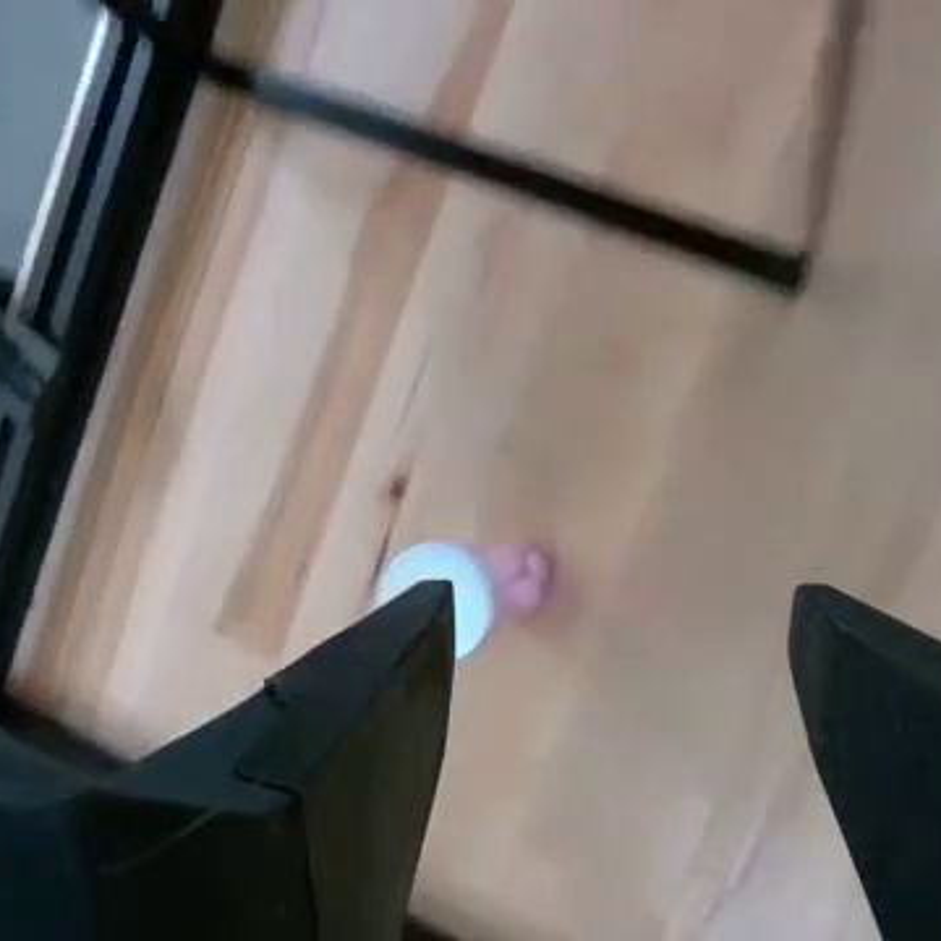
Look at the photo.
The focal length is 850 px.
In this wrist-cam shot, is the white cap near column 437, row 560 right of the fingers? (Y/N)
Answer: N.
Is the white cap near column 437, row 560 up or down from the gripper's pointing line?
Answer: To aim directly at the white cap near column 437, row 560, the end effector must shift, in its own frame, down.
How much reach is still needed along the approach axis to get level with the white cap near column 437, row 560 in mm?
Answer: Measured along the approach axis, the fingertips are short of the white cap near column 437, row 560 by 71 millimeters.
